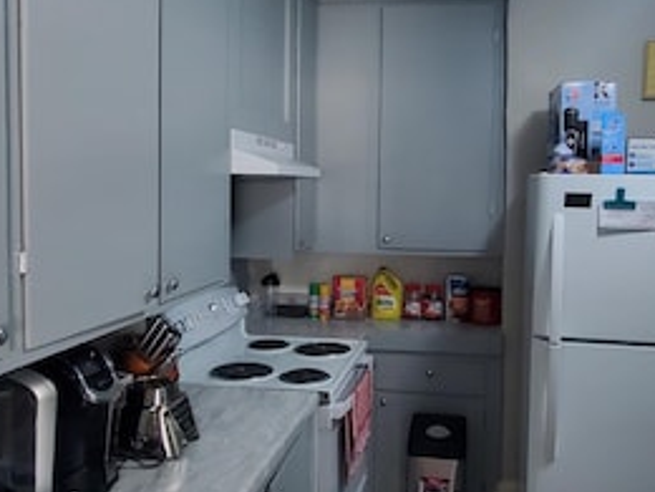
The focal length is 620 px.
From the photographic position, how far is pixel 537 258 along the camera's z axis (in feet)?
6.78

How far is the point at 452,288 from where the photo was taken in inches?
115

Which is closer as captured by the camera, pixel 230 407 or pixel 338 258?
pixel 230 407

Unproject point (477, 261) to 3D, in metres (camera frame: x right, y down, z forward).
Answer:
(0.74, 0.07, 2.98)

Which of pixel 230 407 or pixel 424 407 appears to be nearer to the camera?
pixel 230 407

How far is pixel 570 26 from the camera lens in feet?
8.57

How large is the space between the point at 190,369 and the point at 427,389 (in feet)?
3.69

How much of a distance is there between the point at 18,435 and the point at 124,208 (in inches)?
19.6

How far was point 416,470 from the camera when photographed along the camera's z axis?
2.46 m

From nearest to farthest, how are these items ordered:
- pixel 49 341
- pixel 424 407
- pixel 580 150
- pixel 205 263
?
1. pixel 49 341
2. pixel 205 263
3. pixel 580 150
4. pixel 424 407

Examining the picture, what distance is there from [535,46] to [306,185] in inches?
46.8

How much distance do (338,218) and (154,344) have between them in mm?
1403

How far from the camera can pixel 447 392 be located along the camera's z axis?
2.74 metres

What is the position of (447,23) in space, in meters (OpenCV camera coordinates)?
(0.55, -1.01, 2.77)

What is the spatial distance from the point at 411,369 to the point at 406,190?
2.66ft

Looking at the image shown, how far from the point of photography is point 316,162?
297 centimetres

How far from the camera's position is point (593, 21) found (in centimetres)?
259

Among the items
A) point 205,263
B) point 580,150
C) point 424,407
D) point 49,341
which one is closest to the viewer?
point 49,341

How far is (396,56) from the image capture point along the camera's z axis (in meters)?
2.84

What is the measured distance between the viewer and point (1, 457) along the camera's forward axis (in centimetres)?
132

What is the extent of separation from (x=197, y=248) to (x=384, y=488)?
1637 mm

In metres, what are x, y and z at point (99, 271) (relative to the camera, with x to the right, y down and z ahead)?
(-0.44, 0.05, 1.26)
